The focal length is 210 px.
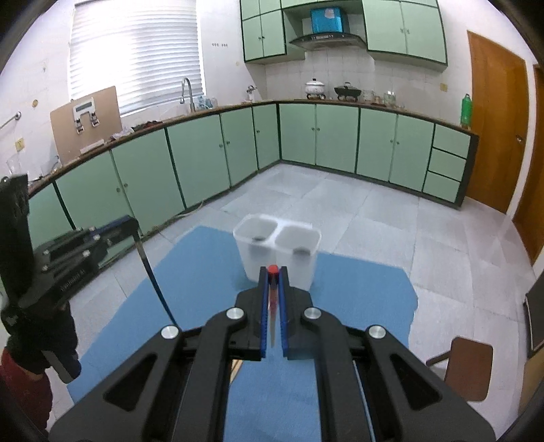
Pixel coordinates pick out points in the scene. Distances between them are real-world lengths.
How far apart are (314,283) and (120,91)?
2.04 metres

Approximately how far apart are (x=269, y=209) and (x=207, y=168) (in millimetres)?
622

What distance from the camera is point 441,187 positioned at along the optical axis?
1.47m

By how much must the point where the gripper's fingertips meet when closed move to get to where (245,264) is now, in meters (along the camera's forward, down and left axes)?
(0.275, 0.046, 0.053)

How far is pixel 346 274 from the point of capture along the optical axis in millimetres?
424

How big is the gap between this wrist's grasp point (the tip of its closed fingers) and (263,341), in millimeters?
62

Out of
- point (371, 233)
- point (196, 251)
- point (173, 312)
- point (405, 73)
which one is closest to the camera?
point (173, 312)

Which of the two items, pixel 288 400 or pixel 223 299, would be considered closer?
pixel 288 400

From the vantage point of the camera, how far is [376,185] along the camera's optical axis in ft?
6.21

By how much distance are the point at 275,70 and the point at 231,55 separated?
2.334ft

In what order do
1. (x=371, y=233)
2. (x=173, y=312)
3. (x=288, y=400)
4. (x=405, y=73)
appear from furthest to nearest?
1. (x=405, y=73)
2. (x=371, y=233)
3. (x=173, y=312)
4. (x=288, y=400)

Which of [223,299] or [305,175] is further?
[305,175]

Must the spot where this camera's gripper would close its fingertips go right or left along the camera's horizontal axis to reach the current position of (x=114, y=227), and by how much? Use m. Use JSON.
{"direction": "left", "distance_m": 0.148}

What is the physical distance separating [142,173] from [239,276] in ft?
3.98

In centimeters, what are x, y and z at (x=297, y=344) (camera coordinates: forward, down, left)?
(6.5, 4.4, -0.9)

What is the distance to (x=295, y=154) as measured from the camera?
2342 millimetres

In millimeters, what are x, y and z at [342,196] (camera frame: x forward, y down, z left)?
(1750, -225, -619)

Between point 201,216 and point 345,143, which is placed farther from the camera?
point 345,143

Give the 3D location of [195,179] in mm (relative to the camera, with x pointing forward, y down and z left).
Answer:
(1588, -349, 624)

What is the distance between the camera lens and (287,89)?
2438 millimetres

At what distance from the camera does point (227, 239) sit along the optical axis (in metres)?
0.55

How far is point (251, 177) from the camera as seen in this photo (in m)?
2.19

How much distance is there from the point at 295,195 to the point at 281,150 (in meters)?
0.91

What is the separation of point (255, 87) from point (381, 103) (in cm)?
156.4

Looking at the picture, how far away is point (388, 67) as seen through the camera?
5.091ft

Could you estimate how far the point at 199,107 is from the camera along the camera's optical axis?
1.85 m

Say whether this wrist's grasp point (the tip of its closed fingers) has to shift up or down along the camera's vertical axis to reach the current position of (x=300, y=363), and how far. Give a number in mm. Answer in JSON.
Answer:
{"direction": "down", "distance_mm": 192}
